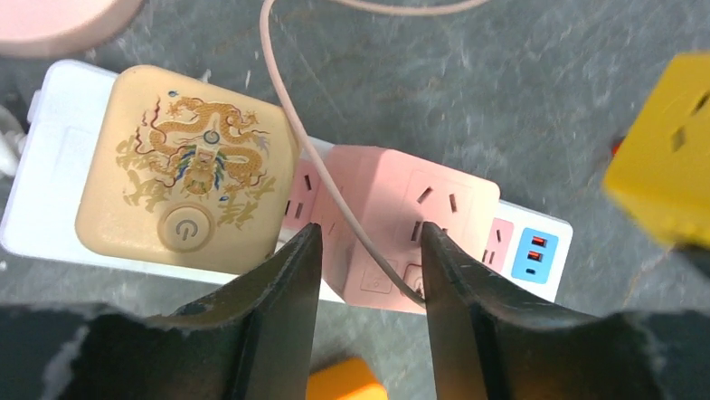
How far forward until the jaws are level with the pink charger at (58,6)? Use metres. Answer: 0.064m
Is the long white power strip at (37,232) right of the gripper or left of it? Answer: left
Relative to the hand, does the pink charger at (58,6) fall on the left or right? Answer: left
